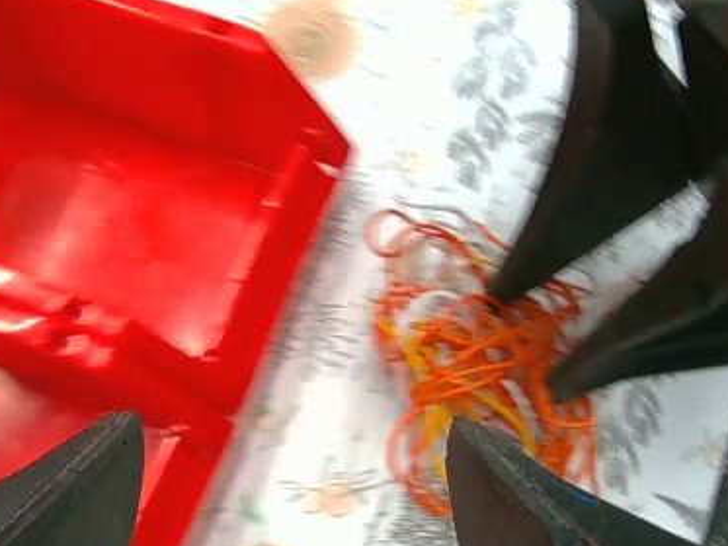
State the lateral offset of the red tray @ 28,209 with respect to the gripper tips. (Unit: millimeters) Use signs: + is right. -116
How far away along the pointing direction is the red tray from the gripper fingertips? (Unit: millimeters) 170
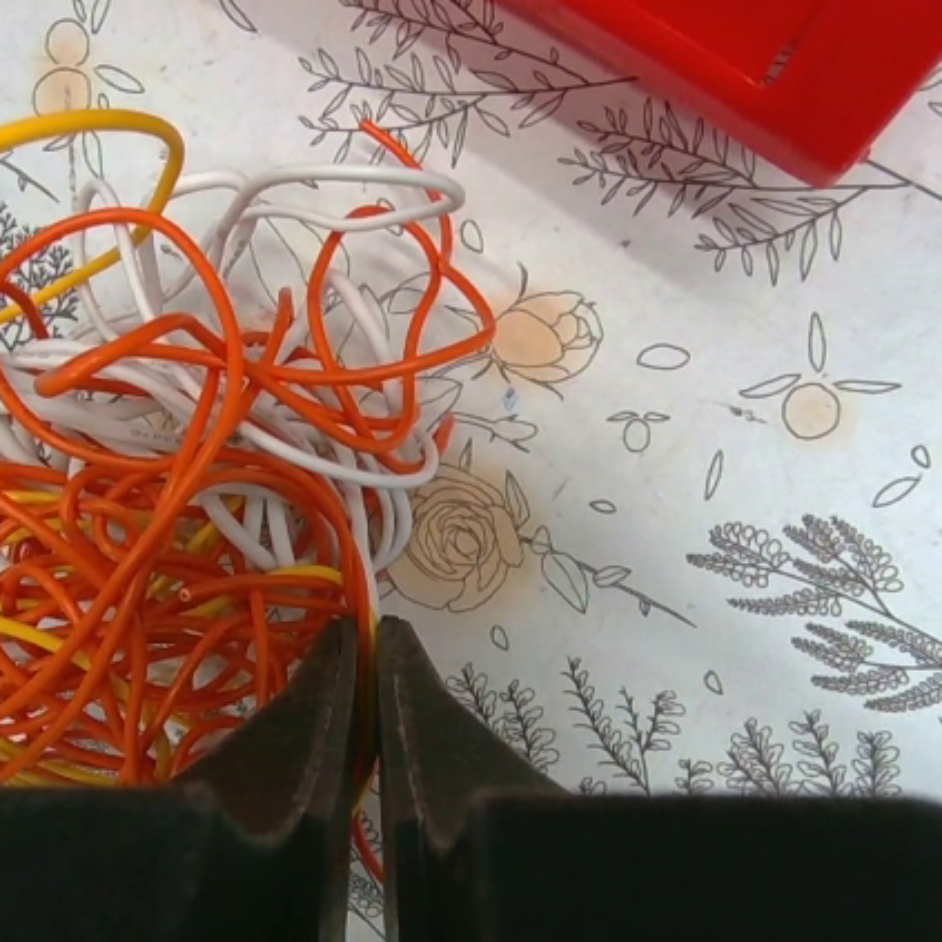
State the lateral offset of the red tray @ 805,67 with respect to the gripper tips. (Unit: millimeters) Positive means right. 55
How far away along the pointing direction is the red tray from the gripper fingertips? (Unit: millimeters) 33
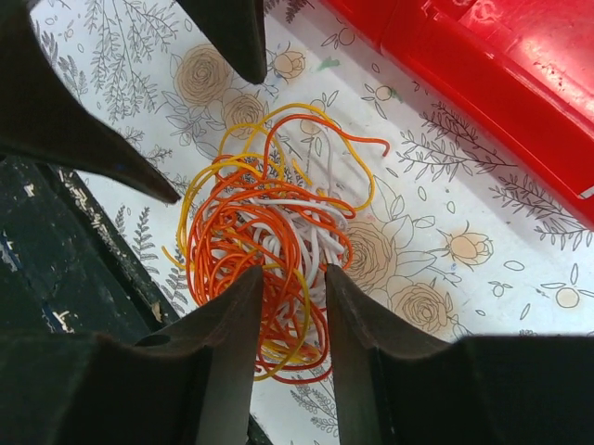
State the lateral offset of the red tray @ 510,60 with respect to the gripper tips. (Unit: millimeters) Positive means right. 81
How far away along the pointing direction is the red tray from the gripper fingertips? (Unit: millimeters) 54
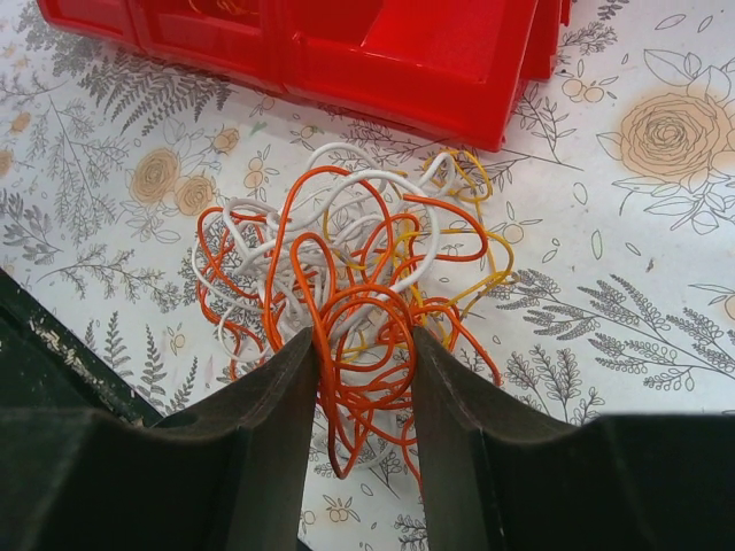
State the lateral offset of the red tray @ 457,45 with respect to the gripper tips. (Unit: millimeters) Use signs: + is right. 48
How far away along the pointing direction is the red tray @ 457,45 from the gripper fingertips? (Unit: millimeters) 168
